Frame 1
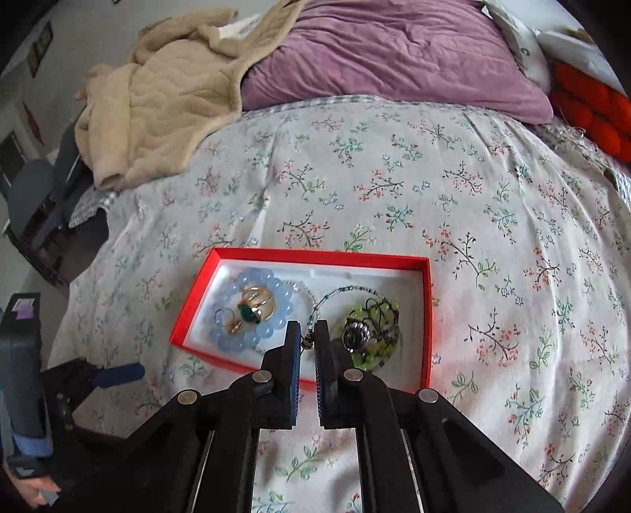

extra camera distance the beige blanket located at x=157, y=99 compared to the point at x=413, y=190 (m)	0.229
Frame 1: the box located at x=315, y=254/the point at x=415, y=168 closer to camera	box located at x=315, y=254
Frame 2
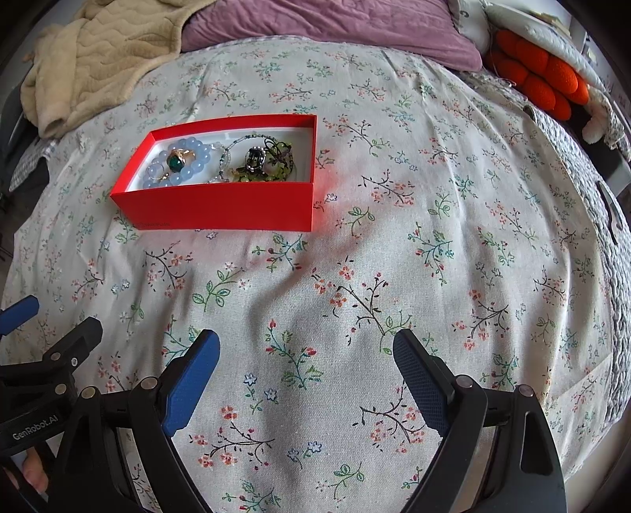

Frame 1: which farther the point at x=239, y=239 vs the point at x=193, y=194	point at x=193, y=194
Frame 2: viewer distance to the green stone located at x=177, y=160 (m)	0.178
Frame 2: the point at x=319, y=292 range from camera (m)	0.173
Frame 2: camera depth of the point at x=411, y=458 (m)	0.121
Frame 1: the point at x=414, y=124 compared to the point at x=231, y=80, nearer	point at x=414, y=124
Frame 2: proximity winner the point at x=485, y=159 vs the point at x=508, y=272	point at x=508, y=272
